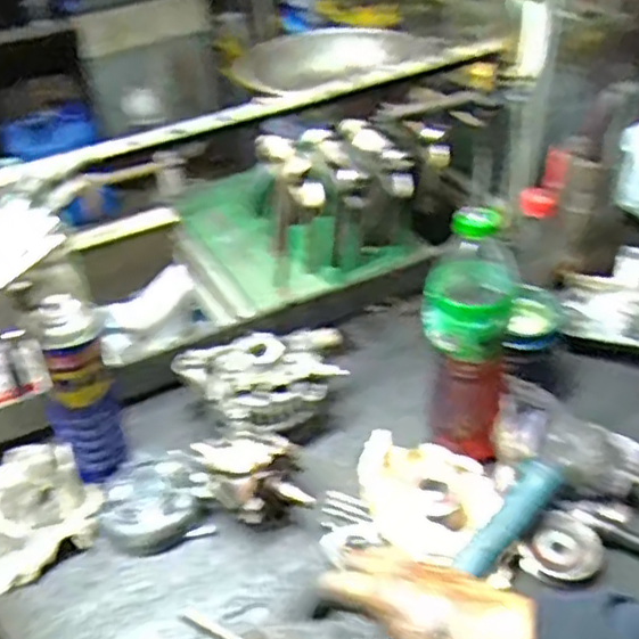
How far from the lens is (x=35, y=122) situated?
183.3cm

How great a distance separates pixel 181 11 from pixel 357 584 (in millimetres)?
1691

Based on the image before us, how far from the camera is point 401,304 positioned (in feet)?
3.06

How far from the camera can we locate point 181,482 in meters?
0.72

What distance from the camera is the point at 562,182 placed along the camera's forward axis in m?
0.83

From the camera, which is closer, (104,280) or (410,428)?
(410,428)

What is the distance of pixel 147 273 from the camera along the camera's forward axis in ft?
7.82

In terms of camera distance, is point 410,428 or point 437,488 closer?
point 437,488

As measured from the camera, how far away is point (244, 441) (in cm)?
68.9

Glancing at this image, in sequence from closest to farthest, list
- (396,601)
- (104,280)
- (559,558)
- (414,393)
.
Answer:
(396,601), (559,558), (414,393), (104,280)

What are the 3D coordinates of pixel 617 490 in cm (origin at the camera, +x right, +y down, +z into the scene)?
(27.6, 15.8, 69.8)

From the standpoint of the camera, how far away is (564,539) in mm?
682

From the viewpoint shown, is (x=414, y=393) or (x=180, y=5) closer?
(x=414, y=393)

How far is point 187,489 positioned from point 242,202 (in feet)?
1.68

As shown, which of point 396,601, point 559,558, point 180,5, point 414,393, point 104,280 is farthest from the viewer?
point 104,280

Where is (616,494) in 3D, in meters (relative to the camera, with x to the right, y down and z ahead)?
(0.276, 0.163, 0.700)

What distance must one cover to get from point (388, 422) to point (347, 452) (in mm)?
63

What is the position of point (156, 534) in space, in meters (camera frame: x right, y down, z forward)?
(-0.153, 0.202, 0.699)

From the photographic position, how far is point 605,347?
85.9 centimetres

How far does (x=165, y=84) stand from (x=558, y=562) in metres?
1.68

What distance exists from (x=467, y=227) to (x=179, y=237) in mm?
658

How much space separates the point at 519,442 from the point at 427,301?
166 millimetres

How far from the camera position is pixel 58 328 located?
25.54 inches
